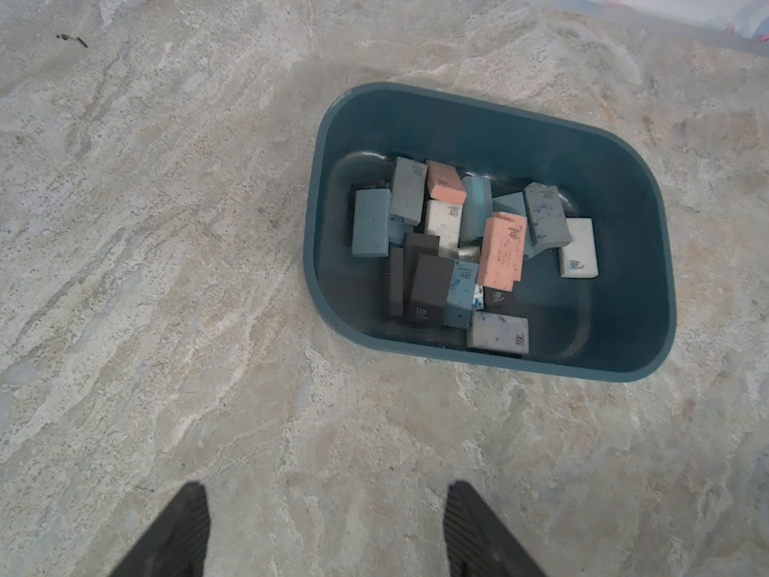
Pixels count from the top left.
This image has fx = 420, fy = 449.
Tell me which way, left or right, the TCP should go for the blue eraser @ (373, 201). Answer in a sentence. The lateral correction needed for the blue eraser @ (373, 201) is to the right.
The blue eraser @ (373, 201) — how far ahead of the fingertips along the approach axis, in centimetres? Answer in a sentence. For the fingertips to be even with the blue eraser @ (373, 201), the arm must advance 21.5 cm.
